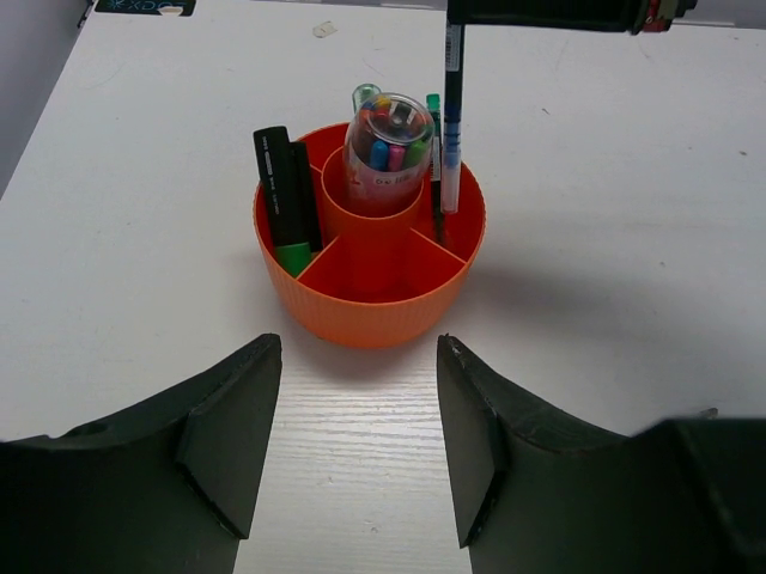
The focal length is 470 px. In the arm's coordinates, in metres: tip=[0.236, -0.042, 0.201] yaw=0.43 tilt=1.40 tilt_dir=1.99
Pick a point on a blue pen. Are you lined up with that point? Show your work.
Blue pen: at (378, 156)
Where the gripper would land if it went straight down: (343, 457)
Gap right in the image ≈ 0.011 m
Gap up in the image ≈ 0.126 m
Image right, in the arm's axes = (cos(yaw), sin(yaw)) = (cos(0.43), sin(0.43)) = (0.909, 0.417)
Image up, in the arm's axes = (-sin(yaw), cos(yaw)) = (-0.417, 0.909)
Move = gap right × image right + gap up × image up = 0.011 × (0.909, 0.417) + 0.126 × (-0.417, 0.909) = (-0.043, 0.119) m
New position = tip + move = (0.236, -0.042) + (-0.043, 0.119) = (0.193, 0.077) m
Length of the move = √((-0.043)² + 0.119²) = 0.127 m
Lined up (within 0.02 m)? 0.127 ≥ 0.02, so no
